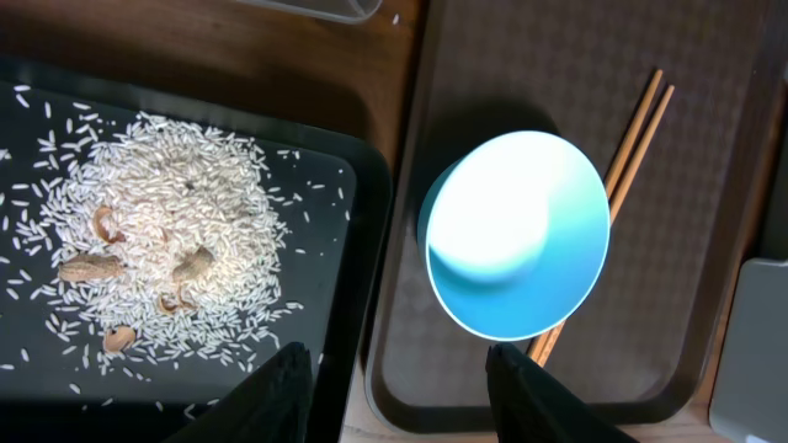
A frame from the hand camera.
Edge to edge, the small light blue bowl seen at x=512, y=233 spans 4.6 in.
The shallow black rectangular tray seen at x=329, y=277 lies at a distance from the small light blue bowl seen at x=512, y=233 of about 4.9 in.
